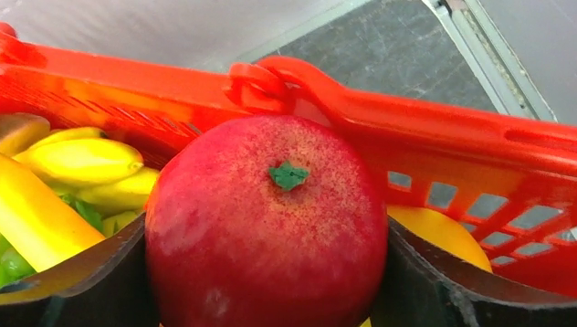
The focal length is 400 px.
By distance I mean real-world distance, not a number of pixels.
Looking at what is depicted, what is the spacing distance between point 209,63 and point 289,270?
0.382 meters

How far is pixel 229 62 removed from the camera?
1.449ft

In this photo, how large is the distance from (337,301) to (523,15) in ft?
1.124

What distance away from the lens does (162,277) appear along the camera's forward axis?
94 mm

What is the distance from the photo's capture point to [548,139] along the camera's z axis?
0.329ft

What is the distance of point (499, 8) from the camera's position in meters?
0.369

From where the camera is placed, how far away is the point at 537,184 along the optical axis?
0.112 metres

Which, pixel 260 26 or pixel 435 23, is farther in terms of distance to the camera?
pixel 260 26

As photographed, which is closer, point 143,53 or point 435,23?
point 435,23

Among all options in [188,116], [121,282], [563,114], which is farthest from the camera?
[563,114]

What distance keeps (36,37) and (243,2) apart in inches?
7.57

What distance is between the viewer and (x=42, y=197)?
0.217m

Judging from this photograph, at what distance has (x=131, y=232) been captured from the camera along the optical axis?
105mm

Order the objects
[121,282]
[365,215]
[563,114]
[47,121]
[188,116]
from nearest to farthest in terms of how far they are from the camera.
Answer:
[121,282] → [365,215] → [188,116] → [47,121] → [563,114]

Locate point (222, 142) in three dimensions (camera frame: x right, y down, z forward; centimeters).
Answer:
(-1.8, -0.5, 10.5)

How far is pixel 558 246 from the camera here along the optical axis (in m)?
0.163

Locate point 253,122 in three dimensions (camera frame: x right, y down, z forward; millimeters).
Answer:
(-10, -11, 110)

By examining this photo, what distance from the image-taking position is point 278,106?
0.423 feet

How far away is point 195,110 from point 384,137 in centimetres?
7.4

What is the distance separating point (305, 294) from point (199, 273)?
0.025m

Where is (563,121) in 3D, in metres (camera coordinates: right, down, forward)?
(0.229, -0.035, 0.338)

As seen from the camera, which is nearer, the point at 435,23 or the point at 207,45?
the point at 435,23

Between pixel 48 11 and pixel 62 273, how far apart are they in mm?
332
